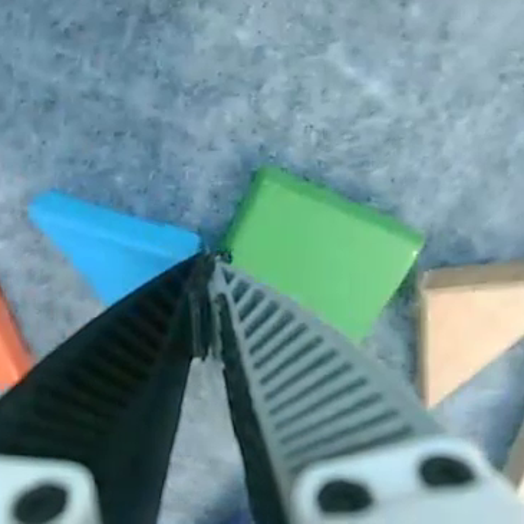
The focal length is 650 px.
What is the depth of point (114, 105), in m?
0.12
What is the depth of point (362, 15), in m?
0.12
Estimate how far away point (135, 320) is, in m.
0.11
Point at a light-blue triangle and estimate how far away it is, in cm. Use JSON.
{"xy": [117, 250], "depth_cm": 12.7}
